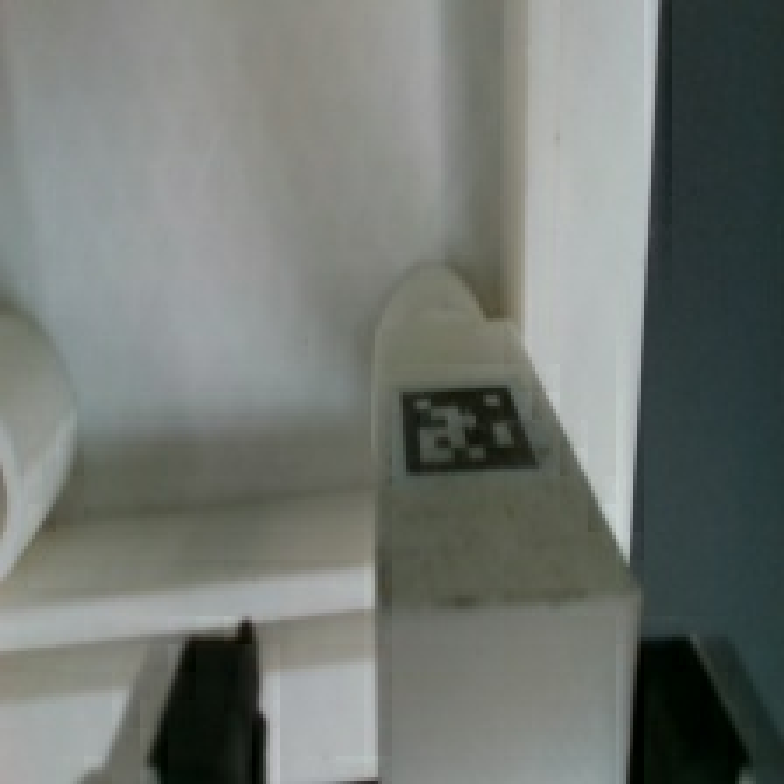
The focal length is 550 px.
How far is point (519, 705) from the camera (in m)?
0.069
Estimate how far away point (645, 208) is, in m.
0.122
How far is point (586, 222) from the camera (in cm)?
12.3
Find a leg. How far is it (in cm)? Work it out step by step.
Location: (491, 526)
Opposite edges: (377, 527), (608, 523)
Size in pixels = √((608 - 377)² + (527 - 523)²) = 231 px
True size ≈ 3.2 cm
Depth = focal length · true size / size in pixels = 550 · 3.2 / 231 = 7.6 cm
